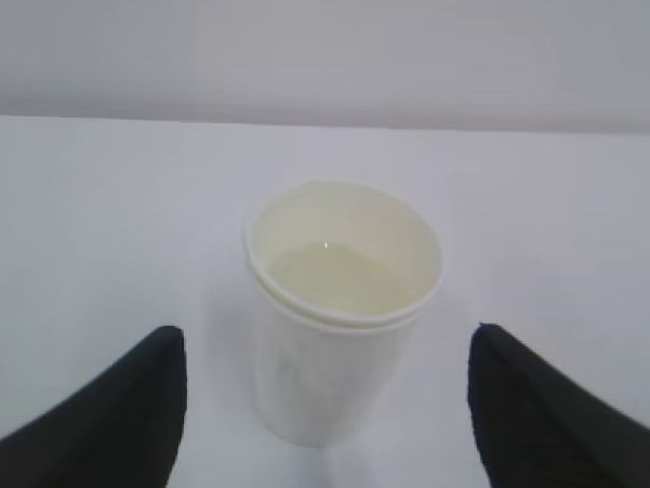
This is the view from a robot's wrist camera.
Q1. Of the two, point 2,268 and point 635,276, which one is farther back?
A1. point 635,276

Q2. How do point 382,458 and point 506,211 compare, which is closer to the camera?
A2. point 382,458

Q3. Camera distance of point 268,176? Give it in centimetres. No need to be exact. Number only.
A3. 34

Q4. If you measured from the camera, would point 41,160 or point 244,48 be closer?
A4. point 41,160

Q5. Using depth, how far is point 506,211 from point 41,160? Give it in centimetres. No need to be exact. Number only.
A5. 29

